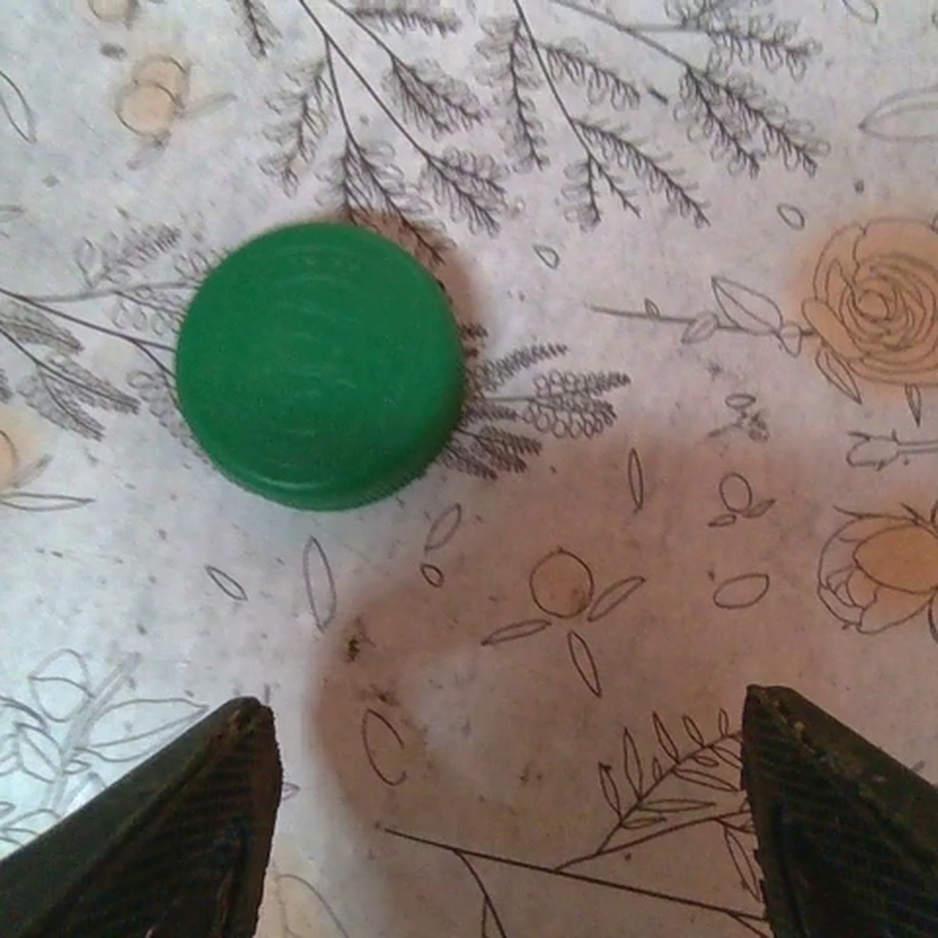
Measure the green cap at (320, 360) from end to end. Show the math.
Real size ≈ 3.9 cm
Edges: (320, 223), (320, 509)
Size in pixels = 509 - 223 = 286 px
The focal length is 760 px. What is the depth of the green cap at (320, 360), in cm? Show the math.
Distance = focal length * real size / size in pixels = 760 * 3.9 / 286 = 10.4 cm
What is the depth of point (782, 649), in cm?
10.7
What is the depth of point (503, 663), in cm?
10.8
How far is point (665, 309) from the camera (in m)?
0.114
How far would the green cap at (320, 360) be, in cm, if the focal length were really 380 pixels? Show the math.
Distance = focal length * real size / size in pixels = 380 * 3.9 / 286 = 5.2 cm
